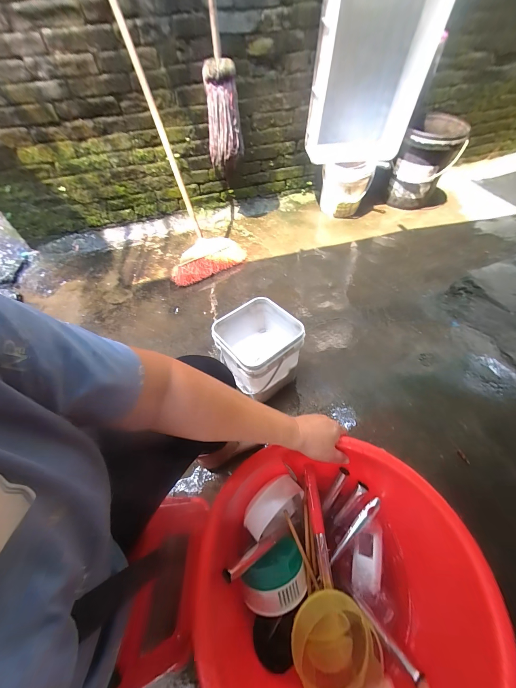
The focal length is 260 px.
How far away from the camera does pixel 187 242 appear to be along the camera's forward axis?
143.2 centimetres

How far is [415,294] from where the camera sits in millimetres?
1140

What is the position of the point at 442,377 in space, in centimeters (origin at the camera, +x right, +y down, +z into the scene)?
(63.7, 11.5, 88.9)

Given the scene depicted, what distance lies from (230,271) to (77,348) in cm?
114.4

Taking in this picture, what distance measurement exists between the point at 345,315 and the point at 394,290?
28.5 cm

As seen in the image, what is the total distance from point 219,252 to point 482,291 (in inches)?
44.70

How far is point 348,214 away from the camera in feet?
4.88

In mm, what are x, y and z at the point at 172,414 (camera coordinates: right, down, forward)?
(-109, 89, 327)

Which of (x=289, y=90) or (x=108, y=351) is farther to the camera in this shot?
(x=289, y=90)

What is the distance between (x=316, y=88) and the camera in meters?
1.13

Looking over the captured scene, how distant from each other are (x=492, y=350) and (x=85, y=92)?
1.84 m

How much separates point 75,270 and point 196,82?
1049 millimetres

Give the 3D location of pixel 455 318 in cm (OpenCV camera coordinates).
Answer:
(78.3, -10.2, 102.4)

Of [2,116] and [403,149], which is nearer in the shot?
[2,116]

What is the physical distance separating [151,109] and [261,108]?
1.745 ft

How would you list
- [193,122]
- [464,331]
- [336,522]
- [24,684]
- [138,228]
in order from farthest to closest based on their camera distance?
[138,228]
[193,122]
[464,331]
[336,522]
[24,684]

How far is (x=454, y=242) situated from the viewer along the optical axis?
1331 mm

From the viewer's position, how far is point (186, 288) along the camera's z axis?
1.24 meters

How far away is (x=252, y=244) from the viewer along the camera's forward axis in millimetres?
1426

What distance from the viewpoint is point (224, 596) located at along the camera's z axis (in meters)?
0.41

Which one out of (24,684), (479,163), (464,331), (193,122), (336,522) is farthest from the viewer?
(479,163)

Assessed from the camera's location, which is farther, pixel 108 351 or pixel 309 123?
pixel 309 123

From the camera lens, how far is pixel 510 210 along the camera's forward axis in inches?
58.19
